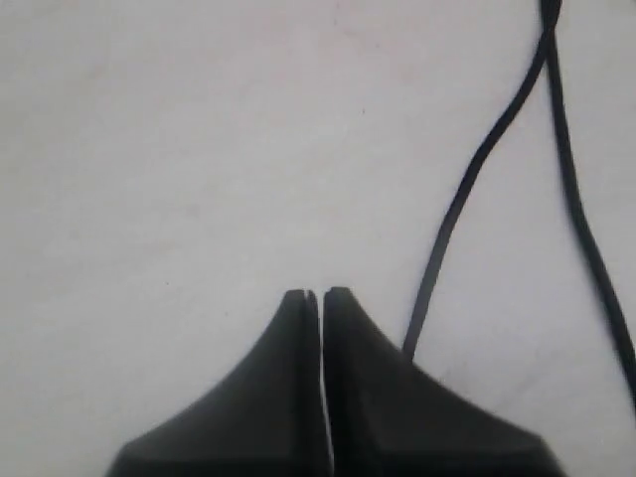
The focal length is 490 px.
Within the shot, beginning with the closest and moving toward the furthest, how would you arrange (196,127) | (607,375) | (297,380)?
(297,380)
(607,375)
(196,127)

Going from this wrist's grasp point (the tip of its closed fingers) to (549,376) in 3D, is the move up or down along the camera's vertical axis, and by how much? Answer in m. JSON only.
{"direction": "down", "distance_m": 0.051}

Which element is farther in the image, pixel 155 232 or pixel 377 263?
pixel 155 232

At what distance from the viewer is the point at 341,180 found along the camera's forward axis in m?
0.307

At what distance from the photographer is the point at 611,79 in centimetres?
30.4

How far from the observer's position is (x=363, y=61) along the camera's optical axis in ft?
1.088

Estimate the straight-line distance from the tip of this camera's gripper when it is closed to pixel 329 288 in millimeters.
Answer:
167

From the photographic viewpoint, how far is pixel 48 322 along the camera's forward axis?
303mm

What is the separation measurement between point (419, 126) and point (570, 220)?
0.339 ft

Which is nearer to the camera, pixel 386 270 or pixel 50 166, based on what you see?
pixel 386 270

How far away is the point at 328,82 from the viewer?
33.0 centimetres

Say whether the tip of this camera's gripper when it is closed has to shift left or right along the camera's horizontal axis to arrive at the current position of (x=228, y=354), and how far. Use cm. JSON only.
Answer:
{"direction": "left", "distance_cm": 5.2}

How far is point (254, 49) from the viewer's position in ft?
1.136

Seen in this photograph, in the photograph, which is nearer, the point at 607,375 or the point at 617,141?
the point at 607,375

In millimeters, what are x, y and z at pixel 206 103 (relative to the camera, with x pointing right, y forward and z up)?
(-76, 338, 78)

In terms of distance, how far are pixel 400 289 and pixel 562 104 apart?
6.00 inches

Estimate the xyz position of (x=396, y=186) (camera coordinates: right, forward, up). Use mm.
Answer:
(49, 301, 19)

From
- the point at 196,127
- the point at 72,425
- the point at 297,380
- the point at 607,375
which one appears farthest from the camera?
the point at 196,127

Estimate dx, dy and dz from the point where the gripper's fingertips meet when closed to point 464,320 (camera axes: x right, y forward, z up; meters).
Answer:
(0.080, 0.152, -0.026)

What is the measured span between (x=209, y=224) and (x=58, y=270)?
100 millimetres

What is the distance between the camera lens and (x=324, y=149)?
316mm

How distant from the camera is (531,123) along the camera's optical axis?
30.2 cm

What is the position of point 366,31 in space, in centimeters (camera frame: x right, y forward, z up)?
(3.4, 33.9, 12.8)

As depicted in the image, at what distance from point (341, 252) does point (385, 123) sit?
9.0 cm

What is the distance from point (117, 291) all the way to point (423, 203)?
195 mm

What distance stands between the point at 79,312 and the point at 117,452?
8.5 centimetres

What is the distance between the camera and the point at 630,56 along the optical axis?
307mm
